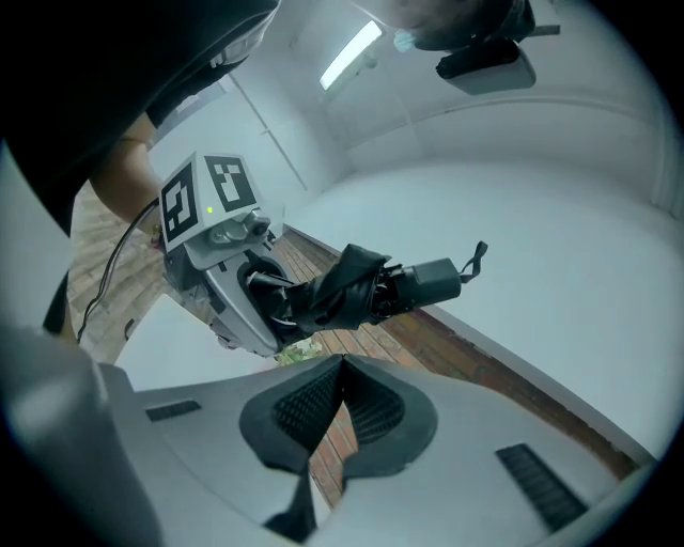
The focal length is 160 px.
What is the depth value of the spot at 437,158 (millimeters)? 1242 mm.
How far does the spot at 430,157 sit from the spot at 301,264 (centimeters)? 169.9 cm.
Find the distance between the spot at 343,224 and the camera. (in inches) 43.0 in.
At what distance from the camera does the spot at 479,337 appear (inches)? 11.9 in.
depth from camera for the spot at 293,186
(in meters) 2.357 m.
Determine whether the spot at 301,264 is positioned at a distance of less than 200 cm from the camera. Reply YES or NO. YES.
